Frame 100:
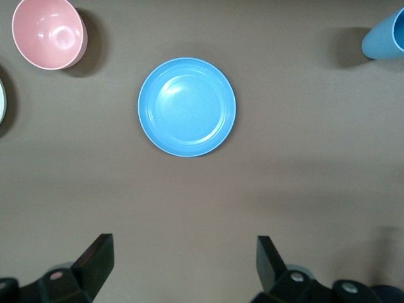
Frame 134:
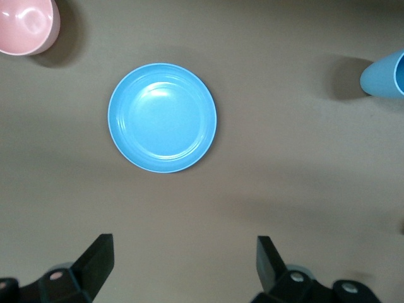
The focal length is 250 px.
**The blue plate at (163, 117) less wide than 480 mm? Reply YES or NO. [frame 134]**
YES

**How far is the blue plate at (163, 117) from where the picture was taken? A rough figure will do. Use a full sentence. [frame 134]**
From where the picture was taken, the blue plate at (163, 117) is about 462 mm away.

